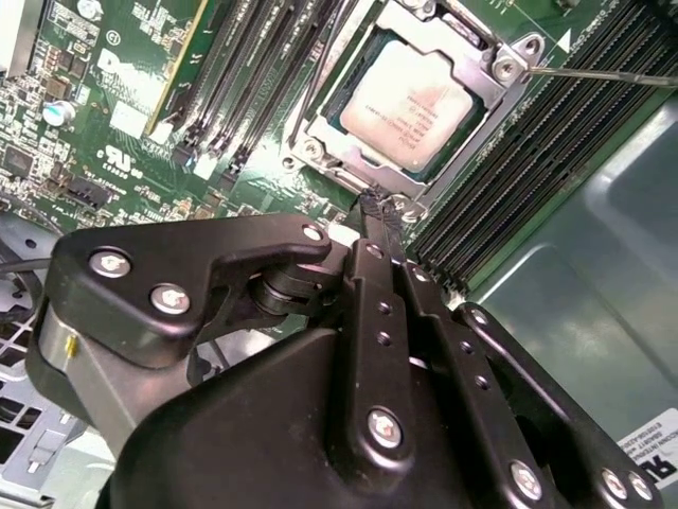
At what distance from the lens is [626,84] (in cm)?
16.8

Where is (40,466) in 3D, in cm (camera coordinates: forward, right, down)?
(18.7, -13.3, 9.6)

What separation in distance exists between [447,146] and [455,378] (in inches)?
4.80

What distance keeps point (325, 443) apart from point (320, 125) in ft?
0.447

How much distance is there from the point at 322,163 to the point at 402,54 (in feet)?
0.176

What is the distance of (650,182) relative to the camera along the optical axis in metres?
0.168

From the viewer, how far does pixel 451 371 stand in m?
0.085

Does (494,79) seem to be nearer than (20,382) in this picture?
Yes

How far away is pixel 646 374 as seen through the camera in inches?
5.22

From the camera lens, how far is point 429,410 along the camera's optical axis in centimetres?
8.1

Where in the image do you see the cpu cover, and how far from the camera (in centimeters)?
(495, 85), 16.4 centimeters

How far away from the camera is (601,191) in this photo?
0.186 m

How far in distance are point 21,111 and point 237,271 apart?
6.00 inches

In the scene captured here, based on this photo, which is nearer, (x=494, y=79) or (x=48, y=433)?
(x=494, y=79)

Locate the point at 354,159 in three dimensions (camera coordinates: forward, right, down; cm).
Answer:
(18.0, 0.7, -4.0)

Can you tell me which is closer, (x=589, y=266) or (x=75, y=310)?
(x=75, y=310)

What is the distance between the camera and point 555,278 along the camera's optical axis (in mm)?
184

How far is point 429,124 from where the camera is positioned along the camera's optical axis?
0.172 m
